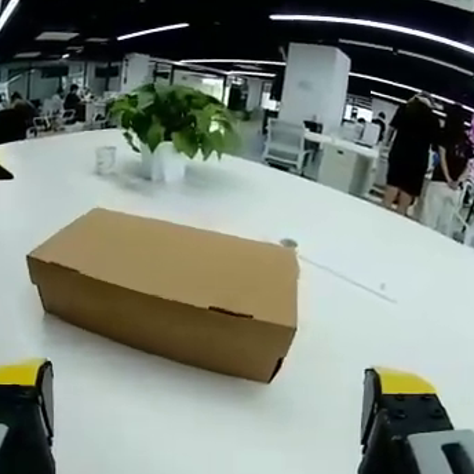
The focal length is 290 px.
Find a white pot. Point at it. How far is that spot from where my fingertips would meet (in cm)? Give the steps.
Where the fingertips would meet: pixel (230, 350), depth ≈ 12.8 cm
White pot: pixel (161, 166), depth ≈ 83.3 cm
Forward = object depth − fingertip depth = 83.3 − 12.8 = 70.5 cm
Right of the fingertips ≈ -14.2 cm
Down from the fingertips ≈ -24.8 cm
Distance = √(forward² + right² + down²) = √(70.5² + (-14.2)² + (-24.8)²) = 76.1 cm
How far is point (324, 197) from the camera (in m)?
0.939
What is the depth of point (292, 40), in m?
4.721
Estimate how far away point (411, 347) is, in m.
0.325
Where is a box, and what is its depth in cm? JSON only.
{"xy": [201, 298], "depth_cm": 26.3}
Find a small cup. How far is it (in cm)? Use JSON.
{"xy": [106, 153], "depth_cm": 86.4}
